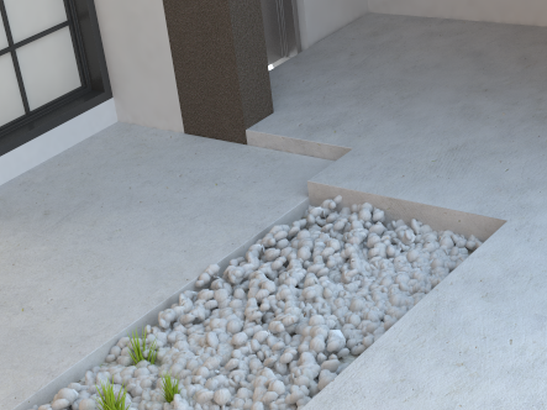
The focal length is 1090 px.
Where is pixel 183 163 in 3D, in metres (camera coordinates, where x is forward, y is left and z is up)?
(4.01, 0.33, 0.15)

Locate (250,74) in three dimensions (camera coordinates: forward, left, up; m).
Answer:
(4.03, 0.09, 0.47)

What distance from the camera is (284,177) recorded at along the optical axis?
3794mm

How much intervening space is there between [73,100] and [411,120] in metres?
1.34

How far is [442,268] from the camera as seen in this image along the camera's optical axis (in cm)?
314

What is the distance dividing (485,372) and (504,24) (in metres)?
2.53

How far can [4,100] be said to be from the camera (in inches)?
162

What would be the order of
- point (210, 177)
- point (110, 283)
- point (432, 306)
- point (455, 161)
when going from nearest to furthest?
1. point (432, 306)
2. point (110, 283)
3. point (455, 161)
4. point (210, 177)

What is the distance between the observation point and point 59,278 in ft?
10.9

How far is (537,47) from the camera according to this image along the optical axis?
445 centimetres

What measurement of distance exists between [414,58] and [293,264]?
5.23ft

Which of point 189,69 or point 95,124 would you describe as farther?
point 95,124

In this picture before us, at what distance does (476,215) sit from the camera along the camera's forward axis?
3258 millimetres

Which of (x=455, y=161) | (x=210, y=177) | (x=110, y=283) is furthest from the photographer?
(x=210, y=177)

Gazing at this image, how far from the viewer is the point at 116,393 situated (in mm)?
2782

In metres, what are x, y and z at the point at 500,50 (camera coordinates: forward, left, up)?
(4.48, -0.89, 0.60)

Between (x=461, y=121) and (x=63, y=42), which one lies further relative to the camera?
(x=63, y=42)

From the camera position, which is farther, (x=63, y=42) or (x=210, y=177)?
(x=63, y=42)

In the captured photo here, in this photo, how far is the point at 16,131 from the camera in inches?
162

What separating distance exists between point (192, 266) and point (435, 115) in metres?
1.16

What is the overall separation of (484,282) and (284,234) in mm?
710

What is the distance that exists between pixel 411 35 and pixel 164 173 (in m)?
1.42

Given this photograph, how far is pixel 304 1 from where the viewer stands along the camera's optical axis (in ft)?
15.6
